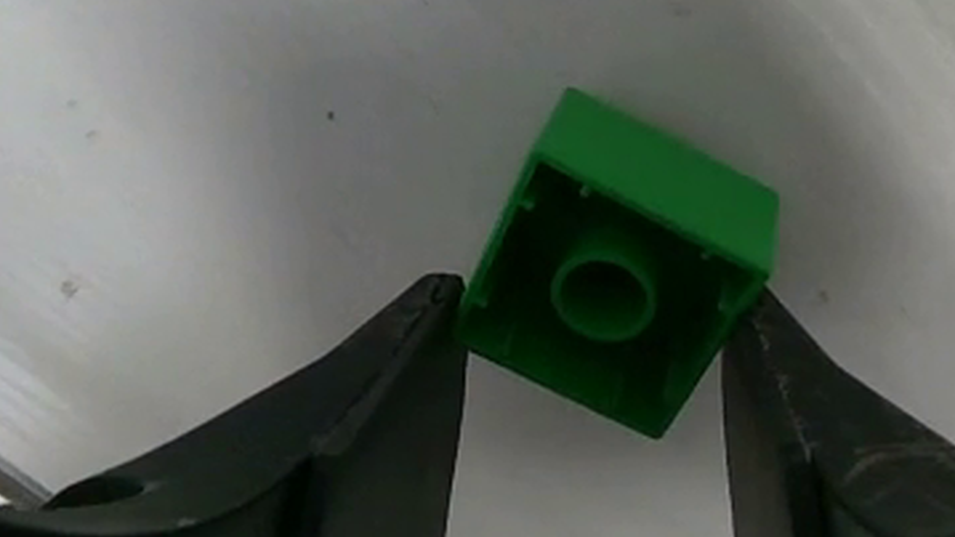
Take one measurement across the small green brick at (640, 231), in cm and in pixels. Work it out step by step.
Actual size ≈ 3.7 cm
Edges: (561, 392), (684, 145)
Apparent size = √((684 − 561)² + (392 − 145)²) = 276 px
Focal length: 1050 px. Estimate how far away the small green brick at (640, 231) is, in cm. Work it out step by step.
Distance = focal length × actual size ÷ apparent size = 1050 × 3.7 ÷ 276 = 14.1 cm
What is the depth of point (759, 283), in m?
0.13
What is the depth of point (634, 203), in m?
0.12
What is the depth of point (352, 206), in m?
0.15
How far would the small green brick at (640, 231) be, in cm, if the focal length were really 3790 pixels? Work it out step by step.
Distance = focal length × actual size ÷ apparent size = 3790 × 3.7 ÷ 276 = 50.8 cm
